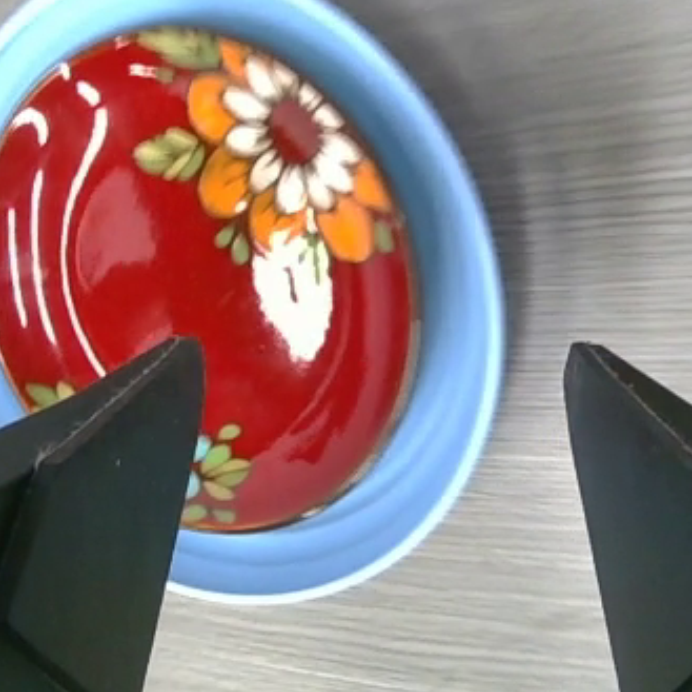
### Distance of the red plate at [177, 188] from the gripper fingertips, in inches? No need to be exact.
5 inches

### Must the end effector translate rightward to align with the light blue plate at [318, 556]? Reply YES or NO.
NO

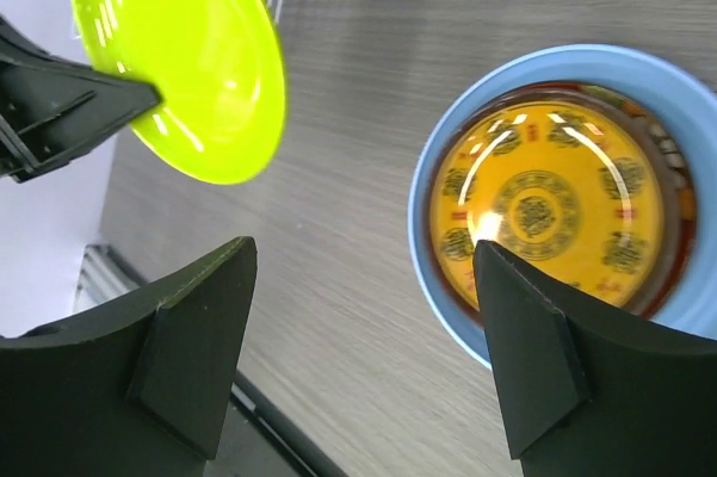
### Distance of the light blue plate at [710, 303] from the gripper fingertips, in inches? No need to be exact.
7 inches

